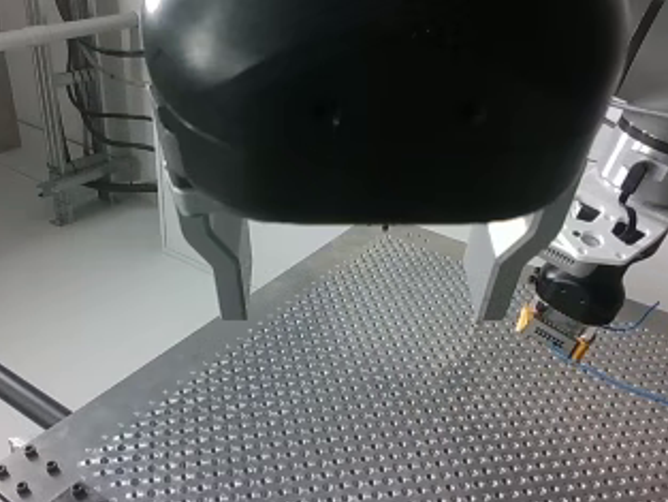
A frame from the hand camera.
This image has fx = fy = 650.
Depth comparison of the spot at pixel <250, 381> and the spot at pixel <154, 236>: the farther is the spot at pixel <154, 236>.
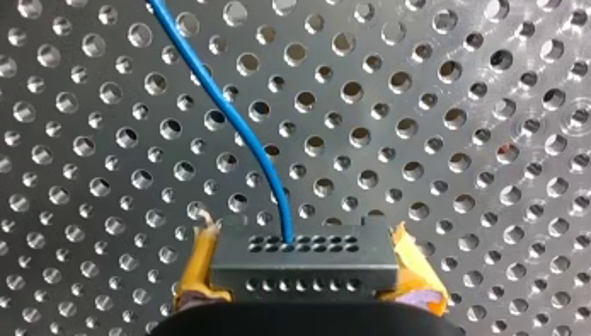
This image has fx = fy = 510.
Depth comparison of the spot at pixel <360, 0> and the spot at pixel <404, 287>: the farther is the spot at pixel <360, 0>.
